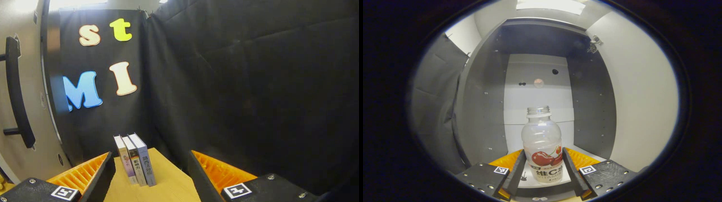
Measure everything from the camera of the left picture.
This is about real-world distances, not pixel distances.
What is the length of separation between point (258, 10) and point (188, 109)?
0.707m

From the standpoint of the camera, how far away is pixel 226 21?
2.037 ft

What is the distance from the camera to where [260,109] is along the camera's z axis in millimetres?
601

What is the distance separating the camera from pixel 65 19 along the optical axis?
801 millimetres

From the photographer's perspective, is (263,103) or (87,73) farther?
(87,73)

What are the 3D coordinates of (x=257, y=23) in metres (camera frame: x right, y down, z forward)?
(0.353, -0.352, 0.514)

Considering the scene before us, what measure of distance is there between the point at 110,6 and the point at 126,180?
3013mm

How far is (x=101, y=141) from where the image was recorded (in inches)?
35.83

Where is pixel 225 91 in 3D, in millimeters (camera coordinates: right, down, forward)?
(226, -47, 721)

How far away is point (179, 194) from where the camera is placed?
0.484 meters

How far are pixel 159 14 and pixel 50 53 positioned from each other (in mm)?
931

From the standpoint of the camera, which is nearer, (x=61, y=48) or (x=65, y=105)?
(x=65, y=105)

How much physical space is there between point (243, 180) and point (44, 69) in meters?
0.493

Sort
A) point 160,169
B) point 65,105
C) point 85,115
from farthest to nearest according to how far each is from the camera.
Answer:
point 85,115
point 160,169
point 65,105

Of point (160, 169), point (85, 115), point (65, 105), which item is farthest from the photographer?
point (85, 115)

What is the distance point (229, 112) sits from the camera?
28.54 inches

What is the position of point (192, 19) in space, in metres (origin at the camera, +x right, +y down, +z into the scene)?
(0.099, -0.525, 0.767)

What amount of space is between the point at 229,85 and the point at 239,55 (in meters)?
0.167

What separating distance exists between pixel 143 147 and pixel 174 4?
39.20 inches

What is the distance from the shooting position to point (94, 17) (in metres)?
0.940

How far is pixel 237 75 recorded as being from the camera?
25.93 inches

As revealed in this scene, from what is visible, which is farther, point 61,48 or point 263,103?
point 61,48

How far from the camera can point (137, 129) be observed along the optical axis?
40.69 inches
